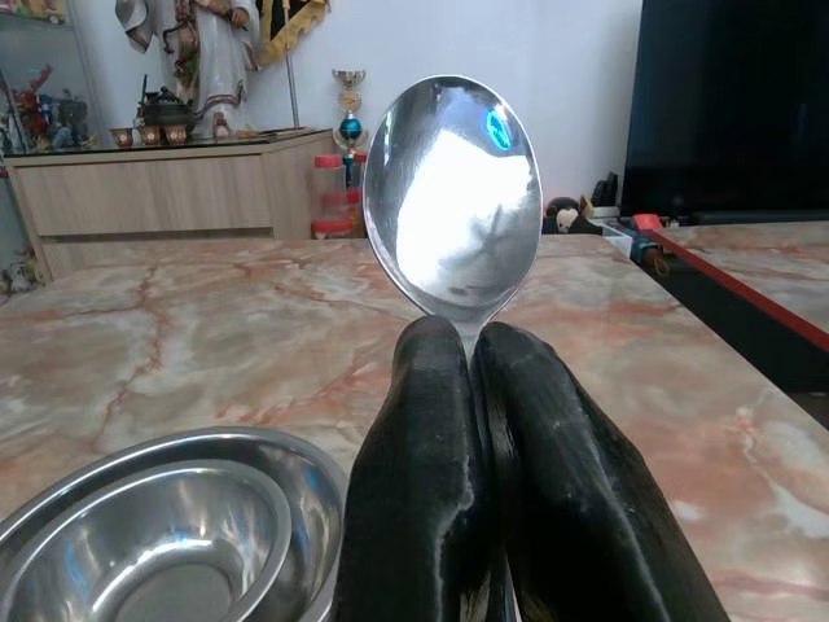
1. In terms of depth, which comes first from the camera: the spoon or the steel bowl?
spoon
2. How far should the jaws open to grab the spoon in centimeters? Round it. Leave out the unit.
5
